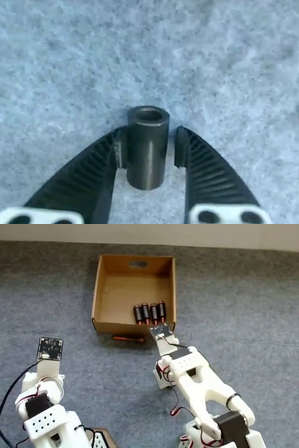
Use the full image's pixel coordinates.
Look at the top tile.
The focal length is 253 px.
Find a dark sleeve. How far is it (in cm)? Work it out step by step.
Location: (147, 156)
Opposite edges: (135, 187), (144, 106)
Apparent span = √((144 − 135)² + (187 − 106)²) = 81 px
Actual span ≈ 3.7 cm
Distance = focal length × actual span ÷ apparent span = 253 × 3.7 ÷ 81 = 11.6 cm
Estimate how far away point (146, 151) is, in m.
0.107
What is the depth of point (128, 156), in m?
0.112
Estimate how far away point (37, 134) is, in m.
0.119
